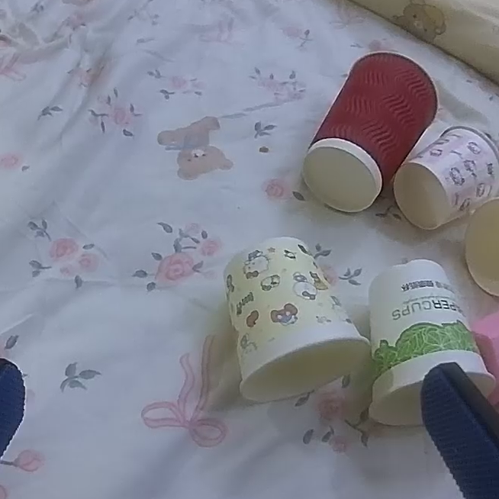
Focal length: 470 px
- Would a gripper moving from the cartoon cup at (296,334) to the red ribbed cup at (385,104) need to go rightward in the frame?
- yes
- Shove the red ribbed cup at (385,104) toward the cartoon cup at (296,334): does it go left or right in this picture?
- left
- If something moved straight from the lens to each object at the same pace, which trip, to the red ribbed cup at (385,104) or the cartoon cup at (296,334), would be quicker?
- the cartoon cup
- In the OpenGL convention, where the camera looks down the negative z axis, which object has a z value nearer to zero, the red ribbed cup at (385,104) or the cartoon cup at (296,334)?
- the cartoon cup
